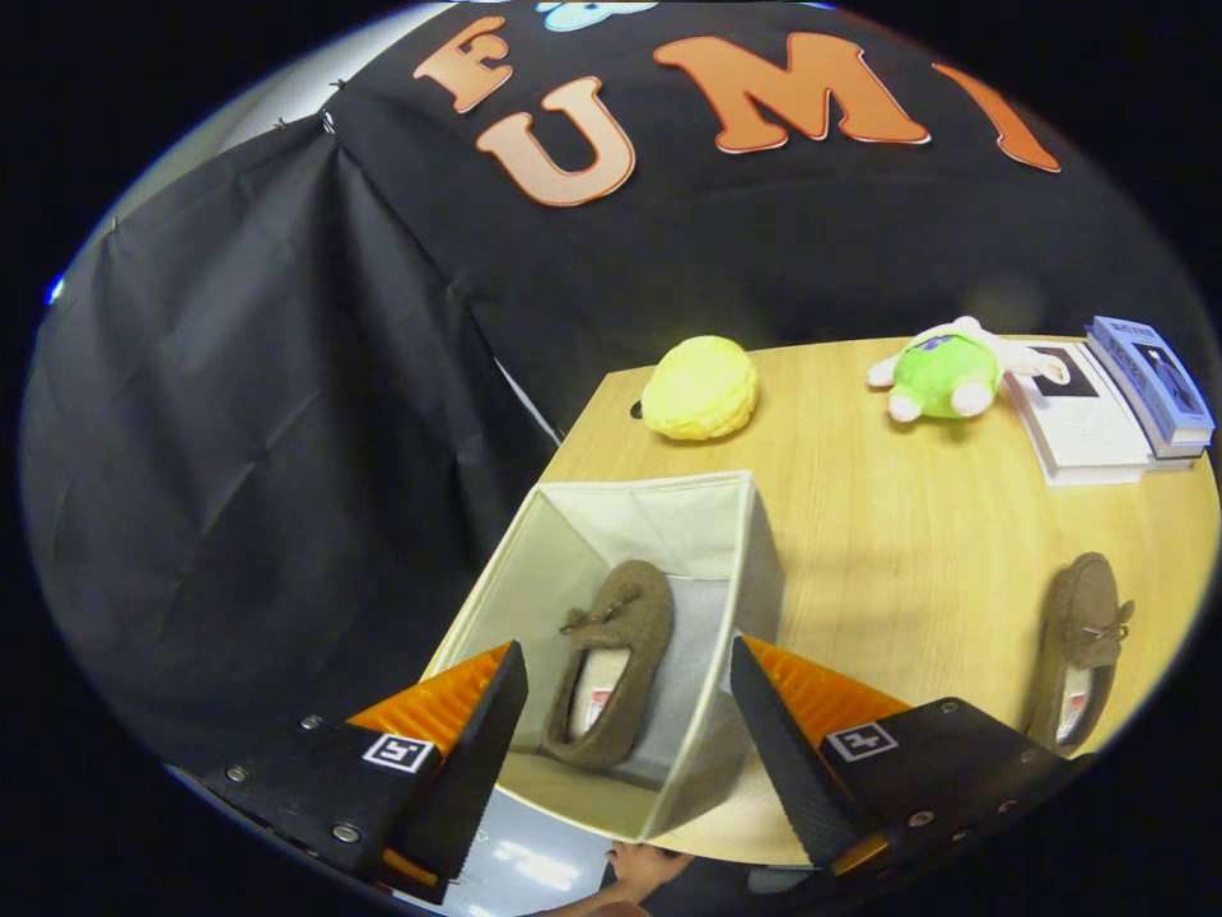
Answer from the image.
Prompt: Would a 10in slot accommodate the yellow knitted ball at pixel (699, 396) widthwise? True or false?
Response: true

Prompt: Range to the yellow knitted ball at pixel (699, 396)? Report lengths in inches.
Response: 19.4

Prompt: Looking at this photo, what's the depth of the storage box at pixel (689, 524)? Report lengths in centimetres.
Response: 30.2

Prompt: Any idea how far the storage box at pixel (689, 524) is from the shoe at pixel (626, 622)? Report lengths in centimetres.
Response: 11.9

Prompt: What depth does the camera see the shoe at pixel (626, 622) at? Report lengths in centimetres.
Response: 33.8

